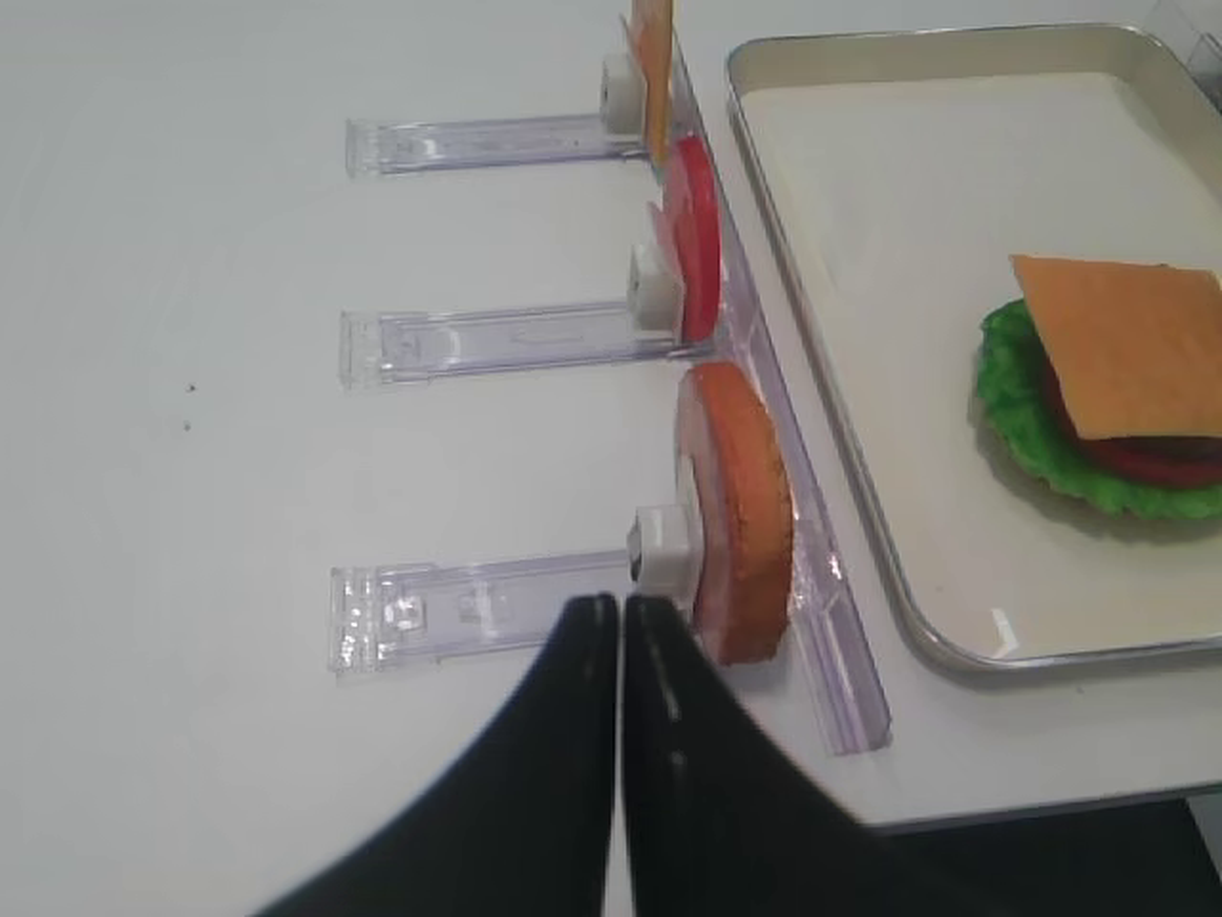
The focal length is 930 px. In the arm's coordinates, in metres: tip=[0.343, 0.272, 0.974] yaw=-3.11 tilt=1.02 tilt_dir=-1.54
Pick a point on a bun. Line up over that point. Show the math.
Bun: pixel (736, 507)
Going straight down, the gripper lands: below the image
Gap right in the image ≈ 0.034 m
Gap up in the image ≈ 0.084 m
Image right, in the arm's axes = (cos(yaw), sin(yaw)) = (cos(-3.11), sin(-3.11)) = (-1.000, -0.032)
Image up, in the arm's axes = (-sin(yaw), cos(yaw)) = (0.032, -1.000)
Move = gap right × image right + gap up × image up = 0.034 × (-1.000, -0.032) + 0.084 × (0.032, -1.000) = (-0.031, -0.085) m
New position = tip + move = (0.343, 0.272) + (-0.031, -0.085) = (0.312, 0.187) m
Length of the move = √((-0.031)² + (-0.085)²) = 0.090 m
Lined up before the move (within 0.02 m)? 0.090 ≥ 0.02, so no
